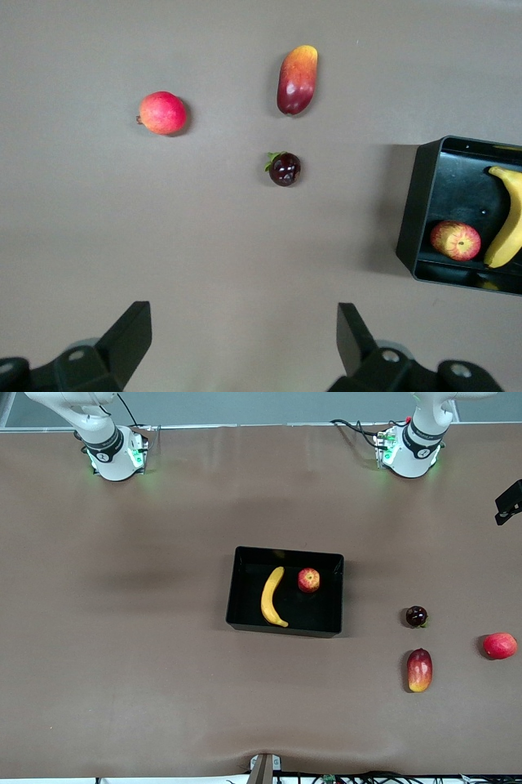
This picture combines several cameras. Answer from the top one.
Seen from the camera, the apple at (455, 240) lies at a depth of 0.55 metres.
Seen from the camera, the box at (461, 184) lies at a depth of 0.60 metres.
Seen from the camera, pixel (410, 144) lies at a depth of 0.60 metres.
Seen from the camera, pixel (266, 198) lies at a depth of 0.62 metres.
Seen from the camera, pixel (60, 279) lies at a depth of 0.65 metres.
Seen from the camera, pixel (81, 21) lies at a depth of 0.58 metres.
